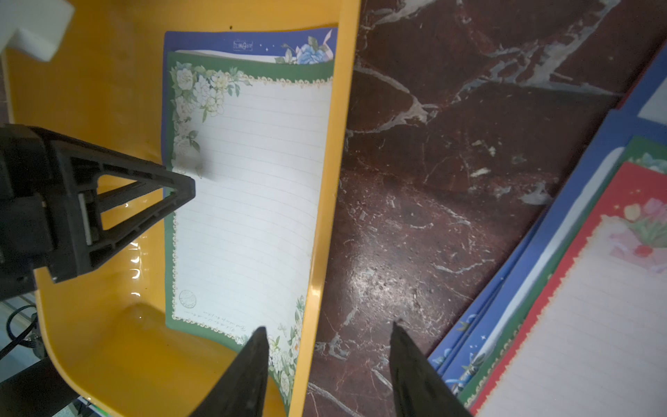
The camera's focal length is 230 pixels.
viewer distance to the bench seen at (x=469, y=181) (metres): 0.16
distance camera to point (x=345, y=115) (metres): 0.10
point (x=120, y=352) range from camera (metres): 0.23
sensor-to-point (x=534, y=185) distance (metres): 0.15
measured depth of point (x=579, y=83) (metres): 0.13
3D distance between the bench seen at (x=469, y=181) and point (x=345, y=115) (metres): 0.10
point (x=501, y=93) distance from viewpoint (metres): 0.14
